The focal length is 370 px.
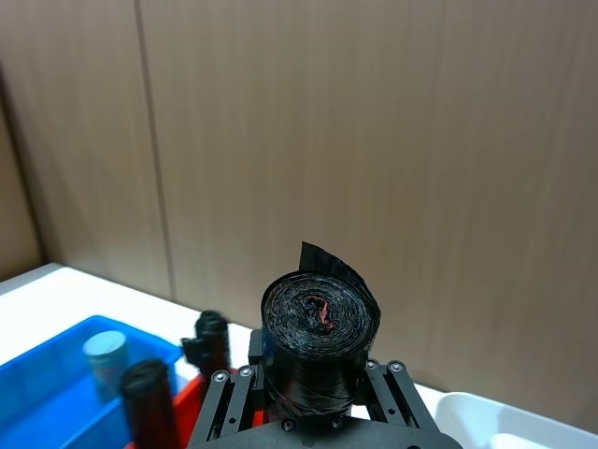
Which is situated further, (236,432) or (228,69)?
(228,69)

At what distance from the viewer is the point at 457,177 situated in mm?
419

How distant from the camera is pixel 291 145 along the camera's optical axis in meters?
0.50

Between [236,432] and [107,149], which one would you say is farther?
[107,149]

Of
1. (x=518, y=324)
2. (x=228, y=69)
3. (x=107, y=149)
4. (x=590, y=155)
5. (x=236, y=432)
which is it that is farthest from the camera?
(x=107, y=149)

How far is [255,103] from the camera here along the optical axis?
0.50m

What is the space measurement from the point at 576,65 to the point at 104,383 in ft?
2.07

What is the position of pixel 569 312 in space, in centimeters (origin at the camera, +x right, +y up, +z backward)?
(30.7, -9.9, -41.1)

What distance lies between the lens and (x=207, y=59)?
1.691ft

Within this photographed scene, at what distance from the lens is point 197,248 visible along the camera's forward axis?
2.099ft

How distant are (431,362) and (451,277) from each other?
0.14 m

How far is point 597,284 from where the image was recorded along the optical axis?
0.39 metres

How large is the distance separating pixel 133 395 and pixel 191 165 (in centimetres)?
37.4

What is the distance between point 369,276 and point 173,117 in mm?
385

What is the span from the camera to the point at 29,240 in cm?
82.5

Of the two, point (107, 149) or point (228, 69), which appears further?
point (107, 149)

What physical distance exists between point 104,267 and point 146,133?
0.34 m

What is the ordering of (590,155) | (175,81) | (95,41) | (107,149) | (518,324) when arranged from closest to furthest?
(590,155) < (518,324) < (175,81) < (95,41) < (107,149)

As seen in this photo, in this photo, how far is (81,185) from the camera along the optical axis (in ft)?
2.37

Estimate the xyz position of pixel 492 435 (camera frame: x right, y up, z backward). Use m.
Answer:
(0.190, -0.204, -0.354)

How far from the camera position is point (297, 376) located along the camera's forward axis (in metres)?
0.12

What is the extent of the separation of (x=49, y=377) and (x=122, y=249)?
288 millimetres

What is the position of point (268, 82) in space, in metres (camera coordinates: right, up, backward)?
(-0.038, 0.188, -0.486)
